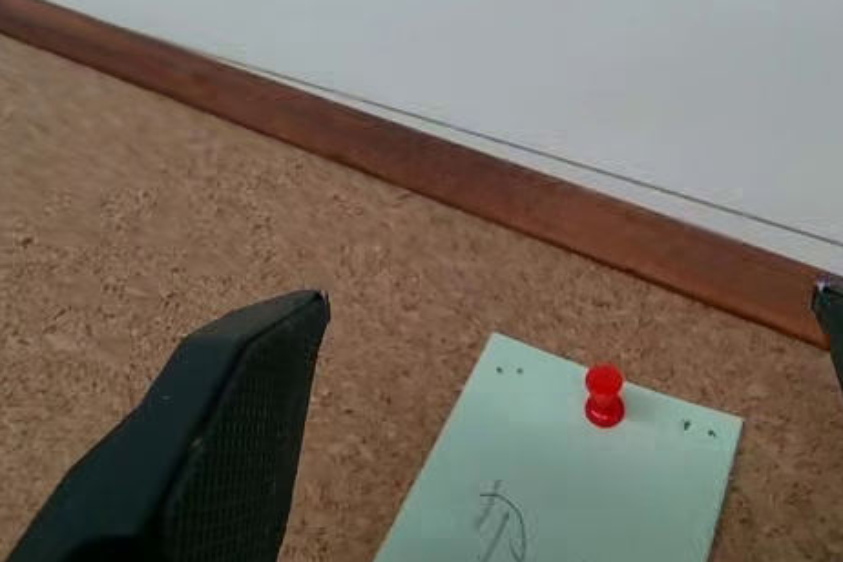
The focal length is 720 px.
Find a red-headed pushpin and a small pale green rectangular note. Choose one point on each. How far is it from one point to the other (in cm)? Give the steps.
Red-headed pushpin: at (603, 396), depth ≈ 13.3 cm
Small pale green rectangular note: at (553, 539), depth ≈ 12.1 cm
Offset in the image plane ≈ 2.4 cm
Depth offset = 13.3 − 12.1 = 1.2 cm
Straight-line distance = √(offset in the image plane² + depth offset²) = √(2.4² + 1.2²) = 2.7 cm
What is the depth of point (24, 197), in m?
0.178
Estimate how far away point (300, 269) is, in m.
0.160
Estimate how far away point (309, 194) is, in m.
0.175
